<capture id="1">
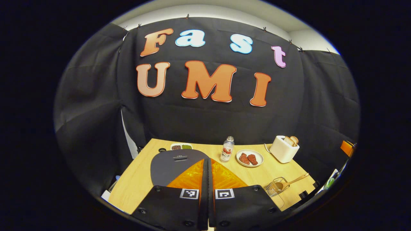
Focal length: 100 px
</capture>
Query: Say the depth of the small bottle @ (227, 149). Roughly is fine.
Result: approx. 55 cm
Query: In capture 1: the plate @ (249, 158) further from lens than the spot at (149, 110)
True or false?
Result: false
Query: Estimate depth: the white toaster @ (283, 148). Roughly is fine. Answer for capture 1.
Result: approx. 52 cm
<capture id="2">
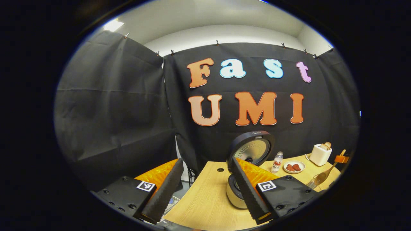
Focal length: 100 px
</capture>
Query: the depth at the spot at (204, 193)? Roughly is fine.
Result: approx. 45 cm
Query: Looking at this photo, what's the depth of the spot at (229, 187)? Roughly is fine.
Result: approx. 35 cm
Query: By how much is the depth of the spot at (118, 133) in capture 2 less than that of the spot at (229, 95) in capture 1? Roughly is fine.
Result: 25 cm
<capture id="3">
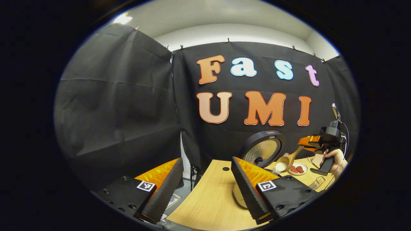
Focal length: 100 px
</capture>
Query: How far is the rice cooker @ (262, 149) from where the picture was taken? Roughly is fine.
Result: approx. 38 cm
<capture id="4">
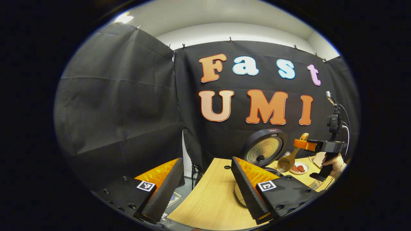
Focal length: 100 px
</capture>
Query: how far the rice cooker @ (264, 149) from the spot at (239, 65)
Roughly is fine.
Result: approx. 80 cm
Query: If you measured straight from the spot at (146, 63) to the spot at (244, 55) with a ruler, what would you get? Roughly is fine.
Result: approx. 88 cm
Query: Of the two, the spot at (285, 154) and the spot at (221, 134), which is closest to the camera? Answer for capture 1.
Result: the spot at (285, 154)
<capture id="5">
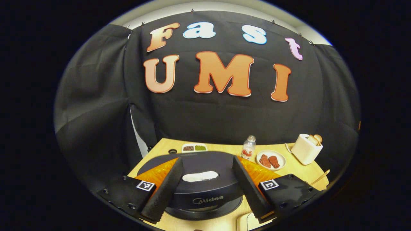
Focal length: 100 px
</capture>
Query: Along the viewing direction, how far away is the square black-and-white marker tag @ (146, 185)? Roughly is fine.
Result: approx. 6 cm
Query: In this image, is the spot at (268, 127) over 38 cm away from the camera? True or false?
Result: true
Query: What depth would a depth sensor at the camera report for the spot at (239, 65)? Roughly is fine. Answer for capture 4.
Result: approx. 79 cm
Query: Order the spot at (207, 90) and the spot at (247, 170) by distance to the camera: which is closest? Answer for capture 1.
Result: the spot at (247, 170)
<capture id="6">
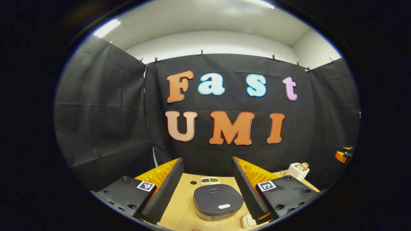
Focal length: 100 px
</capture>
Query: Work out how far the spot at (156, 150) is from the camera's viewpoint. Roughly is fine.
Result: approx. 98 cm
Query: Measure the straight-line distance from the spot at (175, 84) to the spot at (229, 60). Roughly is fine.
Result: approx. 60 cm
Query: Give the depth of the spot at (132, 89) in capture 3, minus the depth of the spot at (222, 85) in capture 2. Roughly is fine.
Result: -34 cm
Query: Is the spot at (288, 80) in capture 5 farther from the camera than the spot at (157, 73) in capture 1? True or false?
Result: false
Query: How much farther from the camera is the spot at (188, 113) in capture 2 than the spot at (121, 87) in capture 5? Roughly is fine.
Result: 40 cm
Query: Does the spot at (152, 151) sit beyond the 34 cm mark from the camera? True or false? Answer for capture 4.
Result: true
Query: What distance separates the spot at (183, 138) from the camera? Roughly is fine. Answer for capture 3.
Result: approx. 107 cm
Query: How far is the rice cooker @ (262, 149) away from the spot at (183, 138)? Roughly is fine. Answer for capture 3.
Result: approx. 85 cm
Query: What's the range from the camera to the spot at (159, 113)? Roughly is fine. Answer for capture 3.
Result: approx. 79 cm
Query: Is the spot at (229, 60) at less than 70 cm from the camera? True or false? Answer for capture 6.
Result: false
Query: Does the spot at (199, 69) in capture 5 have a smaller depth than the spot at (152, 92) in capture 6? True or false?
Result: true
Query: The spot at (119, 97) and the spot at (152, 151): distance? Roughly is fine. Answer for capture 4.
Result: approx. 48 cm
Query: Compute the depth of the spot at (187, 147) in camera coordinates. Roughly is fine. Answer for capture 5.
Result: approx. 64 cm
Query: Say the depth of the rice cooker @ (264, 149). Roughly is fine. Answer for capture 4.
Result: approx. 39 cm
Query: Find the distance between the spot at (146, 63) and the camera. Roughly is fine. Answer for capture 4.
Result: approx. 61 cm
